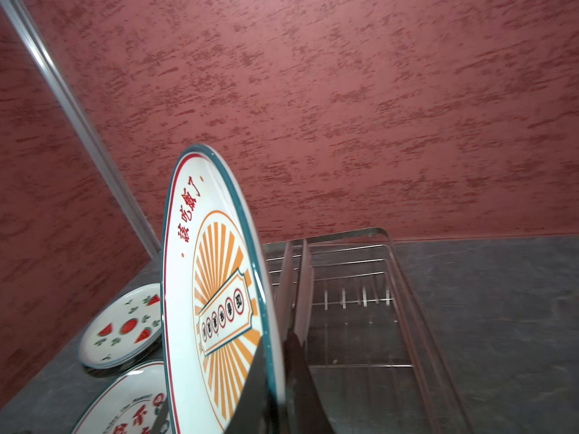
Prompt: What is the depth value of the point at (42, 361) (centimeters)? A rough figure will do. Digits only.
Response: 58

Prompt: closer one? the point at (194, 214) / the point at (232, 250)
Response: point at (232, 250)

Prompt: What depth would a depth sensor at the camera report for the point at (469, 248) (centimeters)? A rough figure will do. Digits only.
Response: 52

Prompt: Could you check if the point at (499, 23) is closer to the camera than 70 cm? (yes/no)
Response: Yes.

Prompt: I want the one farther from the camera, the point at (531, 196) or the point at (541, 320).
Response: point at (531, 196)

